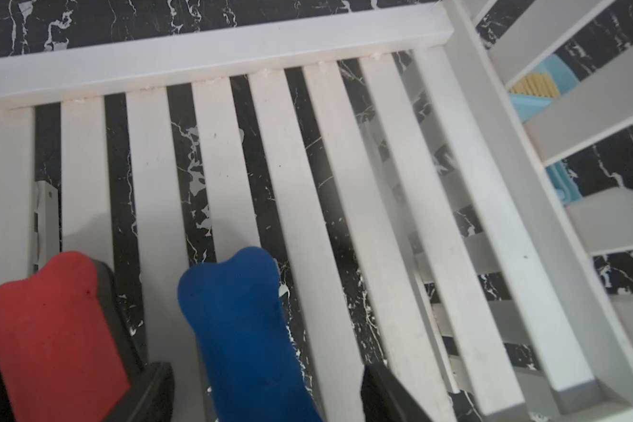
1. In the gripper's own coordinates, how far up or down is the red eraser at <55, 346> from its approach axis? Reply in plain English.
Go 0.2 centimetres up.
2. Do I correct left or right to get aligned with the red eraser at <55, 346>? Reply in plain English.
I'm going with left.
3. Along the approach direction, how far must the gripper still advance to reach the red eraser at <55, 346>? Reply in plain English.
0.9 centimetres along the approach axis.
